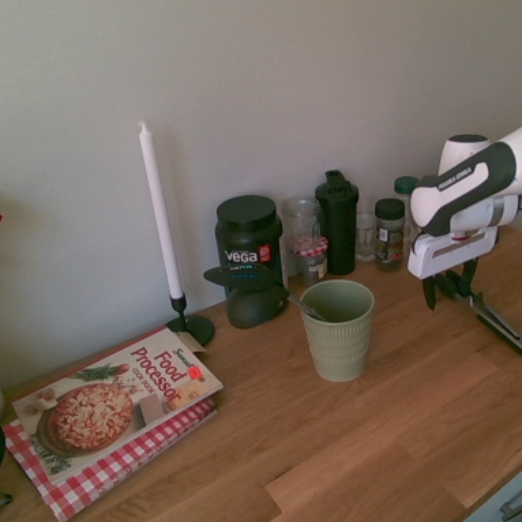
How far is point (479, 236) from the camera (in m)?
1.037
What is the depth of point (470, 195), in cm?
73.6
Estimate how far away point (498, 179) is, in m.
0.686
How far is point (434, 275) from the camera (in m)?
1.022
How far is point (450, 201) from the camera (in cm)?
78.0
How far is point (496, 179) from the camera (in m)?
0.688
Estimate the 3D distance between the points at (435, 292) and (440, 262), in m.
0.074
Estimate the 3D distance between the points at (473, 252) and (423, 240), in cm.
13.4
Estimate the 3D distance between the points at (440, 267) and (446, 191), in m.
0.257
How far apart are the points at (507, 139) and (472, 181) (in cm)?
7.4
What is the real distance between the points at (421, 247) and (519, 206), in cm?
19.0
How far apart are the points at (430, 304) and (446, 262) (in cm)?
10.5
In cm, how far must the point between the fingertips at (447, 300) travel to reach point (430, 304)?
5.1
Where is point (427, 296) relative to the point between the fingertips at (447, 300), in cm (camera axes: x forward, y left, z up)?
-3.5, 4.7, 1.1
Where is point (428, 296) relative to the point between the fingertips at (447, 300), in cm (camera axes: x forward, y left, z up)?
-4.0, 4.5, 1.2
